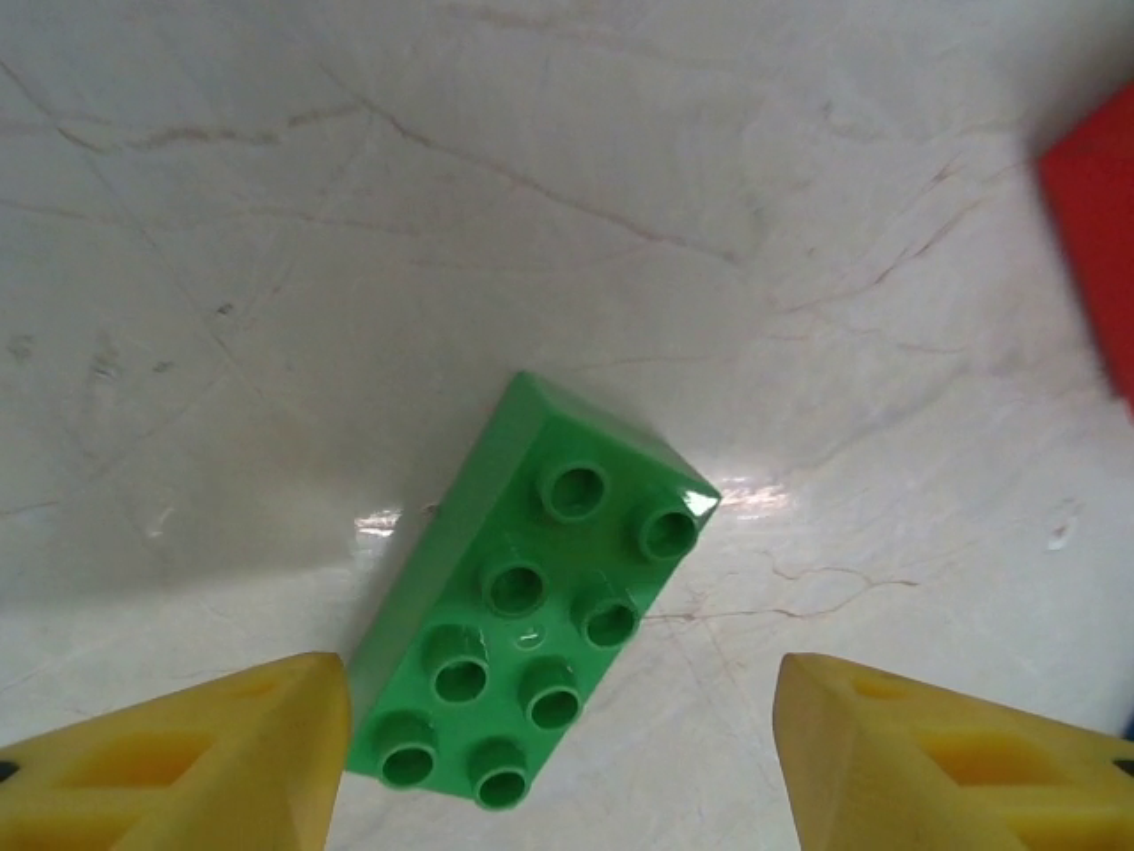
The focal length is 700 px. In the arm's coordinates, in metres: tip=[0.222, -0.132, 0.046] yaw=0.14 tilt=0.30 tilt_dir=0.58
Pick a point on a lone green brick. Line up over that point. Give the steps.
Lone green brick: at (532, 594)
Where the gripper would land: (542, 643)
Offset right in the picture ≈ -0.002 m
Offset up in the picture ≈ 0.009 m
Picture right, in the arm's axes = (cos(yaw), sin(yaw)) = (cos(0.14), sin(0.14)) = (0.990, 0.140)
Picture up, in the arm's axes = (-sin(yaw), cos(yaw)) = (-0.140, 0.990)
Move = offset right × picture right + offset up × picture up = -0.002 × (0.990, 0.140) + 0.009 × (-0.140, 0.990) = (-0.003, 0.009) m
New position = tip + move = (0.222, -0.132) + (-0.003, 0.009) = (0.219, -0.123) m
Distance to move = √((-0.003)² + 0.009²) = 0.009 m
Lined up already (within 0.02 m)? 0.009 < 0.02, so yes
